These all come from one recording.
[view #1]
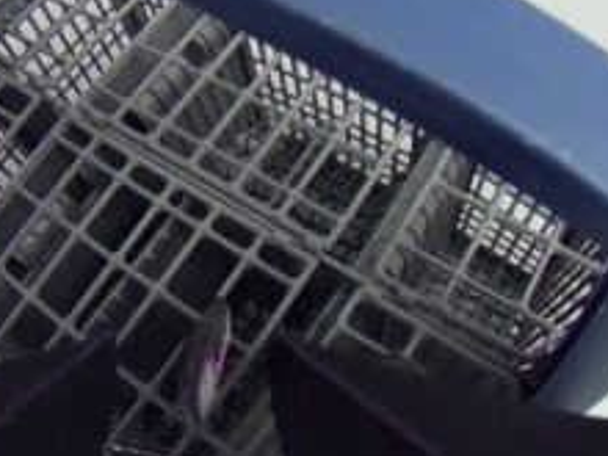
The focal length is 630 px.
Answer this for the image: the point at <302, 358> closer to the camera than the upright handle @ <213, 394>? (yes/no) Yes
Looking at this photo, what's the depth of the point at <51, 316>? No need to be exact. Looks like 15 centimeters.
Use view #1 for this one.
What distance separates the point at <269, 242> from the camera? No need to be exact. Around 15 centimeters.
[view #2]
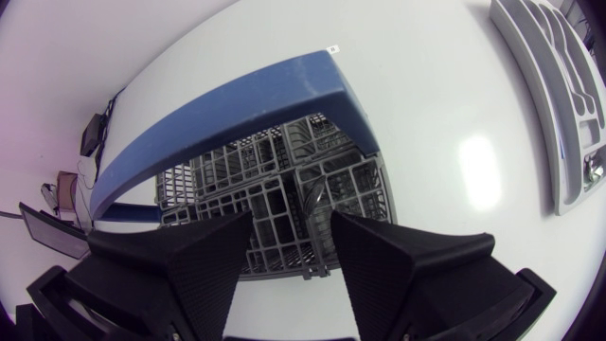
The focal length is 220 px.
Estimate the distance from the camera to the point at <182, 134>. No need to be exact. Looks like 6 centimeters.
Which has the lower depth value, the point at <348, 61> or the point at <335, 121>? It looks like the point at <335, 121> is nearer.
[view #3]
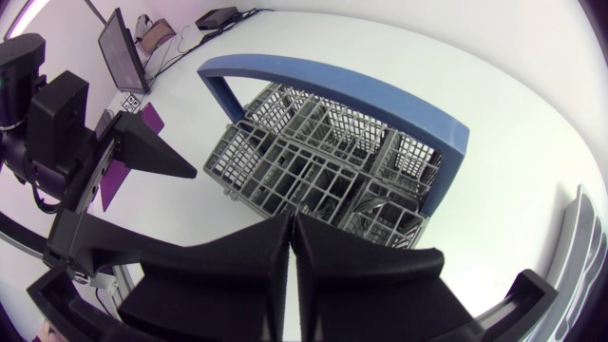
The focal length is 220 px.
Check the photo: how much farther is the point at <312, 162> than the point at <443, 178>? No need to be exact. 10 centimeters more distance.
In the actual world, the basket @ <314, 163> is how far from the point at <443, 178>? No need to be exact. About 11 centimeters, straight-line.
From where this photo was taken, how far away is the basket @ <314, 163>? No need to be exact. I'd say 19 centimeters.
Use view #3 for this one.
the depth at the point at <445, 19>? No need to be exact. The camera is 33 centimeters from the point at <445, 19>.
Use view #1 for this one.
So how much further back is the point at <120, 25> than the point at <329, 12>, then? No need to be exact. Roughly 14 centimeters farther from the camera.
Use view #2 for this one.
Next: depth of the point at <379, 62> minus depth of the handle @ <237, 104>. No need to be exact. By about 20 centimeters.
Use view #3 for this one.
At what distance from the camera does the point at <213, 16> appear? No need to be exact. The point at <213, 16> sits about 75 centimeters away.
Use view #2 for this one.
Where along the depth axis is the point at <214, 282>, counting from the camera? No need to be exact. The point at <214, 282> sits about 6 centimeters away.
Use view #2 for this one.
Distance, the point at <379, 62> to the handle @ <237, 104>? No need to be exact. Somewhere around 27 centimeters.
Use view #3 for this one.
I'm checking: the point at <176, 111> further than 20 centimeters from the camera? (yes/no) Yes
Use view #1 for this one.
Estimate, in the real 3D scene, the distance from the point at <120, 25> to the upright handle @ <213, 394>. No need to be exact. 13 centimeters
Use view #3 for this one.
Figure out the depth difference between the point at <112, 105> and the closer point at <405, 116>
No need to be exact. It's 81 centimeters deeper.
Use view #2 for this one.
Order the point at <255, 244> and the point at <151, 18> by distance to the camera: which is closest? The point at <255, 244> is nearer the lens.
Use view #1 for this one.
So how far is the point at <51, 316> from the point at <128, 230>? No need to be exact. roughly 3 centimeters
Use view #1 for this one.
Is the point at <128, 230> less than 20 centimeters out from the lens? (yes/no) Yes
